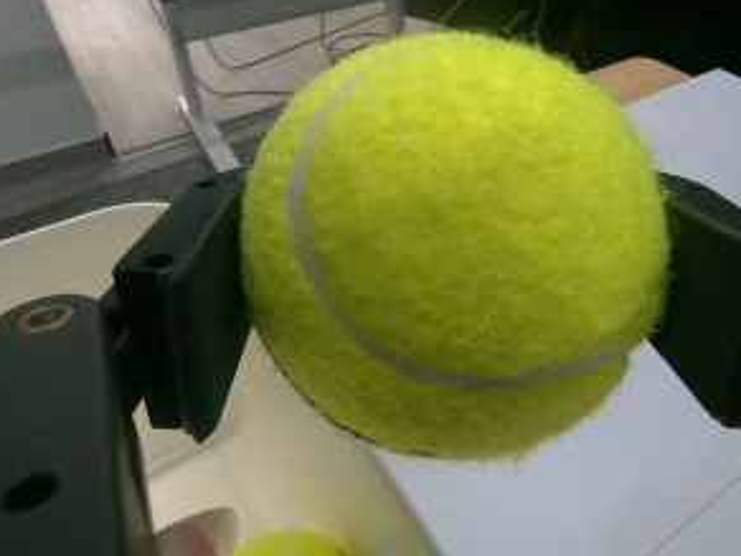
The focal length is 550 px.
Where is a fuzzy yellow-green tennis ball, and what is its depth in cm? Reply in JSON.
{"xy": [455, 229], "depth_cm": 7.7}
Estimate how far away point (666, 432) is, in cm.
30.0
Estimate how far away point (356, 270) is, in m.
0.079
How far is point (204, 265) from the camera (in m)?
0.082
